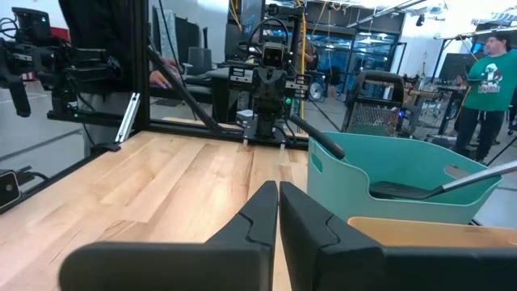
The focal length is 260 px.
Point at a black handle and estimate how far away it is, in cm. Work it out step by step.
Location: (321, 138)
Endpoints: (292, 115), (343, 156)
Apparent size = √((343 − 292)² + (156 − 115)²) = 65 px
Physical size ≈ 11.6 cm
Depth = focal length × physical size / apparent size = 260 × 11.6 / 65 = 46.4 cm
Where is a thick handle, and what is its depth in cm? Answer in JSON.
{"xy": [506, 168], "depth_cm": 37.7}
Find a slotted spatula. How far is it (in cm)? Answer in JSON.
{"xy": [386, 190], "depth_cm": 45.5}
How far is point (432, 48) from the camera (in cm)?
506.8
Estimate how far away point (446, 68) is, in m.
4.367
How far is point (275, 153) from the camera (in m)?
0.718
